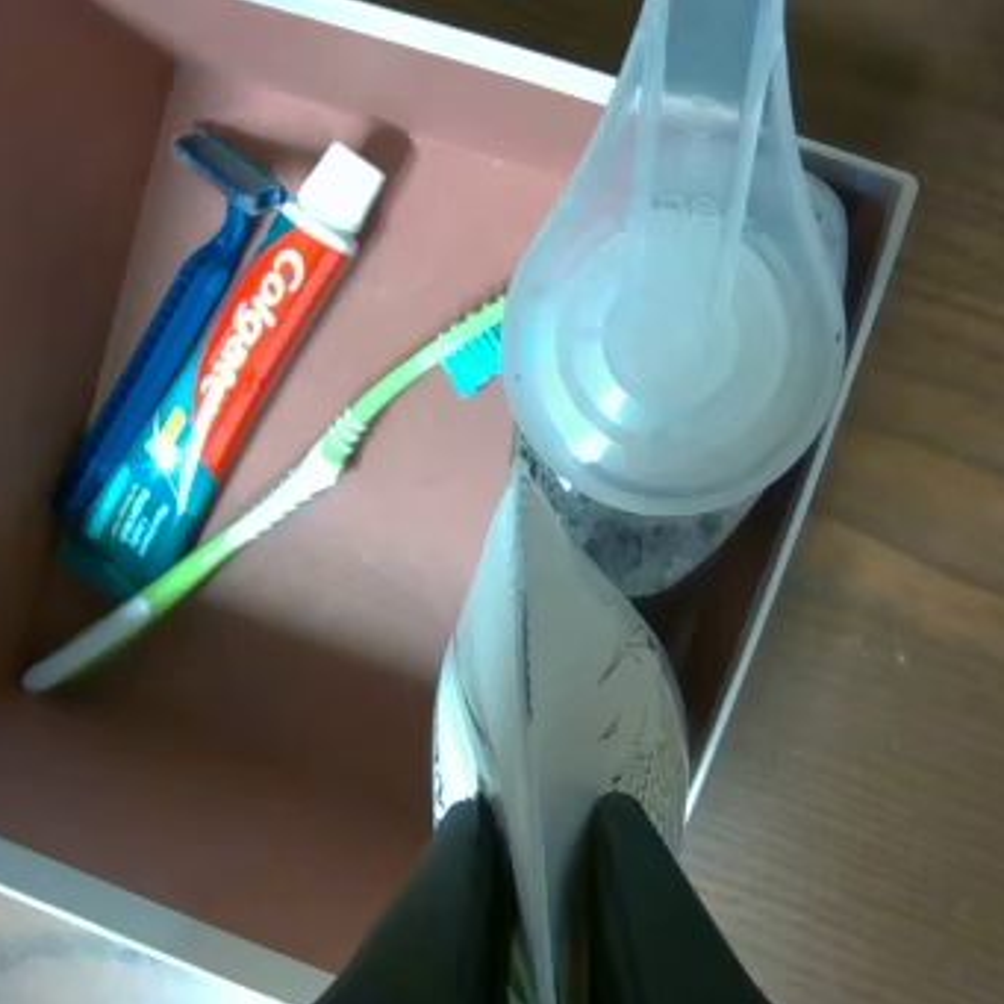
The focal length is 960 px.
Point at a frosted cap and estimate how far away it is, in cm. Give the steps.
Position in the image: (345, 184)
Edges: (324, 221), (357, 155)
Span in the image = sqrt((357 - 324)^2 + (221 - 155)^2) = 74 px
True span ≈ 1.9 cm
Depth = focal length * true span / span in the image = 960 * 1.9 / 74 = 24.6 cm
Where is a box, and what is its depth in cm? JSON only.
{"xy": [186, 805], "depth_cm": 25.1}
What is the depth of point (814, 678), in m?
0.27
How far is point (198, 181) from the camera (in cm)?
26.7
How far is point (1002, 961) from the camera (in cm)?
26.7
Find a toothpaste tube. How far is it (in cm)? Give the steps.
Position in the image: (148, 513)
Edges: (101, 587), (372, 166)
Span in the image = sqrt((372 - 101)^2 + (587 - 166)^2) = 501 px
True span ≈ 14.3 cm
Depth = focal length * true span / span in the image = 960 * 14.3 / 501 = 27.4 cm
